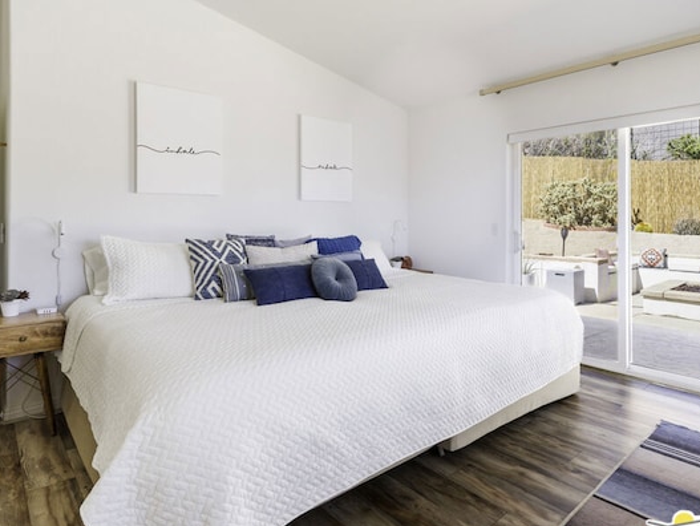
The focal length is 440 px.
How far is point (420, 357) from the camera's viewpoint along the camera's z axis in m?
1.84

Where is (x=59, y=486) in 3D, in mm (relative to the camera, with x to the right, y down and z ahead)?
(-1313, 1009, 2048)

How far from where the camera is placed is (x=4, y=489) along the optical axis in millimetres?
2029

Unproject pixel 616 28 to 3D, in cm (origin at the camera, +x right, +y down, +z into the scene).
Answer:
(181, -159, 285)

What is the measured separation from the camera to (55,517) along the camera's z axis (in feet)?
6.01

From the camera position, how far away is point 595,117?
3.30 meters

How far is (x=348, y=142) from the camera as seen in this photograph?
13.9ft

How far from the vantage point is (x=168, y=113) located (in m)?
3.11

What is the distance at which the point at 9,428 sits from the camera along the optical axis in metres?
2.66

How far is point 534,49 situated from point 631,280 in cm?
194

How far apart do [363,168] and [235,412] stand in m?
3.45

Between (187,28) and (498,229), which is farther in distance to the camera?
(498,229)

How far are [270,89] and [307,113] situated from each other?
1.33 ft

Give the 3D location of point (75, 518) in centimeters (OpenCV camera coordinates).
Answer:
(-110, 102, 182)

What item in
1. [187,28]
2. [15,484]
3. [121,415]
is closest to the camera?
[121,415]

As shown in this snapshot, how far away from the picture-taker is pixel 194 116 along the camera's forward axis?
3232 mm

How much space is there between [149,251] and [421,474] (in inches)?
79.5

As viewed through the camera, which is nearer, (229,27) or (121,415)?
(121,415)

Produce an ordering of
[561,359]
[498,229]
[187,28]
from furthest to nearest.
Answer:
[498,229] > [187,28] > [561,359]

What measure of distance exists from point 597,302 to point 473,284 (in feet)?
4.41

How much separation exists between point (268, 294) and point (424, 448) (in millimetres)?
1185

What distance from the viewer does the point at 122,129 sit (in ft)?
9.81

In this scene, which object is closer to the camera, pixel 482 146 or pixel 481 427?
pixel 481 427
